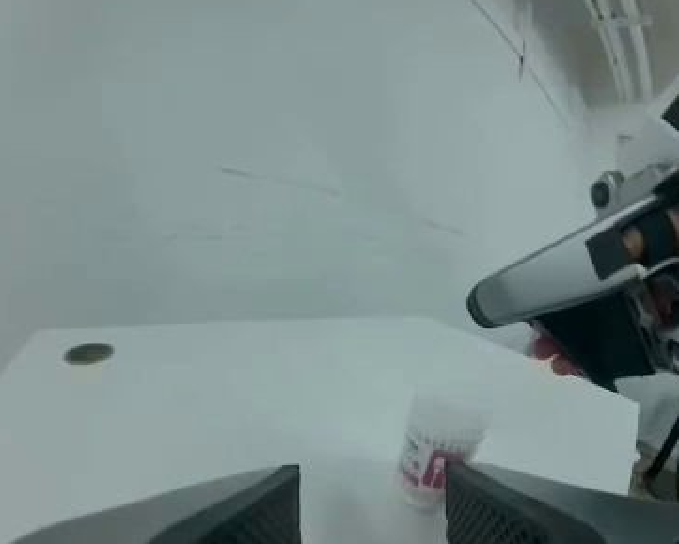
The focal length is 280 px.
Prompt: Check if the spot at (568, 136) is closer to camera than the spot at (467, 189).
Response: no

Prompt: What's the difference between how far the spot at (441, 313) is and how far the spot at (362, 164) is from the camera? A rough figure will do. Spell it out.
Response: thirty-two centimetres

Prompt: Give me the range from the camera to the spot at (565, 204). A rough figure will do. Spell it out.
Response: one hundred seventy-eight centimetres

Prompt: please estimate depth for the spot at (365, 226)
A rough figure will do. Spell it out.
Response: ninety centimetres

